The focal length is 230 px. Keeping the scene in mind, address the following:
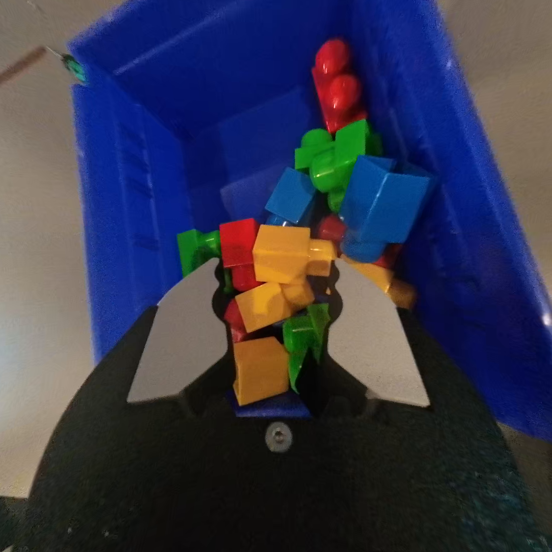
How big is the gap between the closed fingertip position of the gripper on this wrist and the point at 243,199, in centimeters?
11.4

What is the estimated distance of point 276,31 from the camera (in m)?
0.176

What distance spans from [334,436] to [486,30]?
1.011ft

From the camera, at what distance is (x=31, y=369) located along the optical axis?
292 millimetres

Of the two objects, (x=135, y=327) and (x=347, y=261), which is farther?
(x=347, y=261)

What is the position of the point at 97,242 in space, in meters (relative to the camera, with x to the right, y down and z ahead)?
(-0.113, -0.021, 0.146)

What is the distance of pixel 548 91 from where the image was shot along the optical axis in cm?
17.0

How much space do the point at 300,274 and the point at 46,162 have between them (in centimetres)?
39.8

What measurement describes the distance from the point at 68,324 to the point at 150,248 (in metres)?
0.198

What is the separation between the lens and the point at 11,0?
1.218ft

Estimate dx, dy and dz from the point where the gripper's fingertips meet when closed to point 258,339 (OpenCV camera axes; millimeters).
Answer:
(-15, 60, 42)

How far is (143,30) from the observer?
163mm

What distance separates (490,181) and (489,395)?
10.4 cm

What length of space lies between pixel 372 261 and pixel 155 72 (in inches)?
8.97

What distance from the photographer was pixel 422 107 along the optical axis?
11.7cm

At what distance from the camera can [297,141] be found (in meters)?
0.219

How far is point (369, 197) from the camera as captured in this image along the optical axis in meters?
0.122

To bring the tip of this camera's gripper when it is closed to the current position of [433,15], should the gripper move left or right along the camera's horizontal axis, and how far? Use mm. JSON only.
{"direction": "right", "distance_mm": 67}

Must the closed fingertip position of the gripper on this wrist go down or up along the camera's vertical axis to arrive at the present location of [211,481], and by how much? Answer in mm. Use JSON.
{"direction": "down", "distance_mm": 48}

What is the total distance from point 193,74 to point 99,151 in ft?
0.339

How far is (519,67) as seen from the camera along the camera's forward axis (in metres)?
0.176

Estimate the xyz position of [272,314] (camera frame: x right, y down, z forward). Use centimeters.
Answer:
(-0.3, 3.0, 17.9)

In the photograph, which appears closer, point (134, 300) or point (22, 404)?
point (134, 300)

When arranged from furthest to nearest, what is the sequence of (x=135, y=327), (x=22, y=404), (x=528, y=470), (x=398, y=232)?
1. (x=22, y=404)
2. (x=528, y=470)
3. (x=398, y=232)
4. (x=135, y=327)

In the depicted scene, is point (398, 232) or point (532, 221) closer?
point (398, 232)

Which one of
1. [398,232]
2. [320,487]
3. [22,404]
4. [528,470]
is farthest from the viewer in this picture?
[22,404]

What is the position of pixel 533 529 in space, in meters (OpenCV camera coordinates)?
(0.046, 0.045, 0.041)
